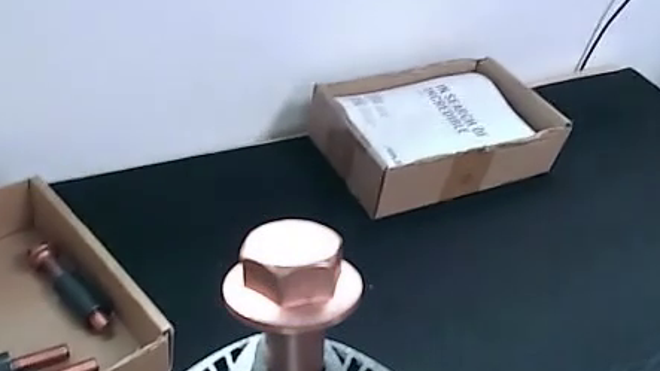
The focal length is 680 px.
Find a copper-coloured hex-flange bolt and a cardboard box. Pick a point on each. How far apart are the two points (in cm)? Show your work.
Copper-coloured hex-flange bolt: pixel (75, 294), depth ≈ 40.2 cm
Cardboard box: pixel (389, 189), depth ≈ 48.8 cm
Gap across the image ≈ 20.3 cm
Depth gap = 48.8 - 40.2 = 8.6 cm
Straight-line distance = sqrt(gap across the image^2 + depth gap^2) = sqrt(20.3^2 + 8.6^2) = 22.0 cm
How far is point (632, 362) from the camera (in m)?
0.471
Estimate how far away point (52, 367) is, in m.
0.372
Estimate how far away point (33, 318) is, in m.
0.391
